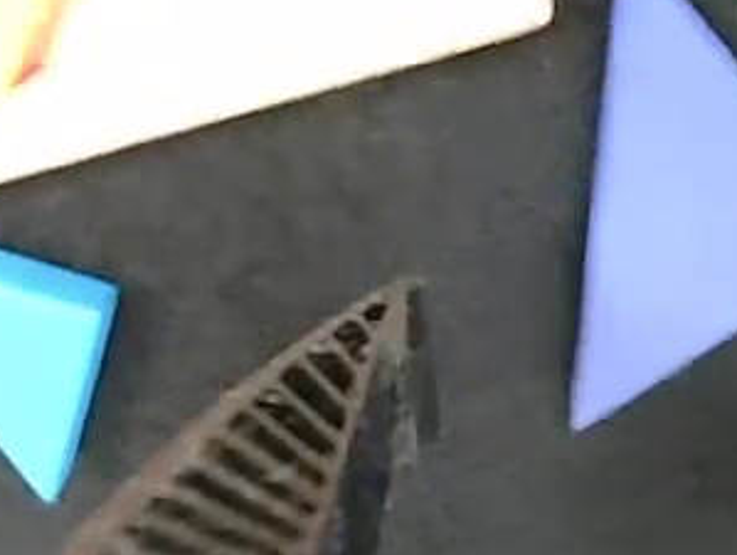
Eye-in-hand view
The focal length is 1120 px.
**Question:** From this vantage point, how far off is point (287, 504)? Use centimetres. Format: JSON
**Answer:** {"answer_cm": 9.8}

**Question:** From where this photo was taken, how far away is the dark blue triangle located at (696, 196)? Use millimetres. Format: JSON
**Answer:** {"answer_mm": 135}

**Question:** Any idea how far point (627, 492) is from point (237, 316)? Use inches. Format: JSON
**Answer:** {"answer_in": 2.5}

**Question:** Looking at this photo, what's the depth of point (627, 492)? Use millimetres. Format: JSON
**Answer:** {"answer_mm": 170}

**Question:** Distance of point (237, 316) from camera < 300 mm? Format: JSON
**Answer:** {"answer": true}

